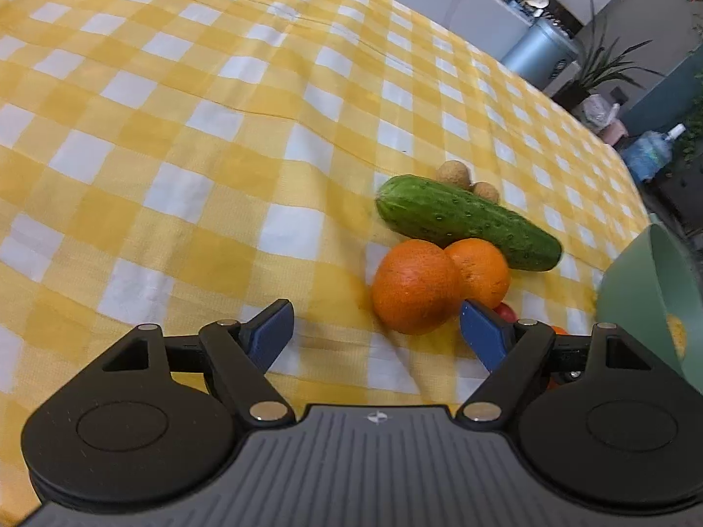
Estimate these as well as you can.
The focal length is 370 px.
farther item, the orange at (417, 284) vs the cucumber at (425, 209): cucumber
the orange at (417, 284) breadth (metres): 0.04
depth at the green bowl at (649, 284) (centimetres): 22
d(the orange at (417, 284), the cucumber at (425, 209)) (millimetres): 49
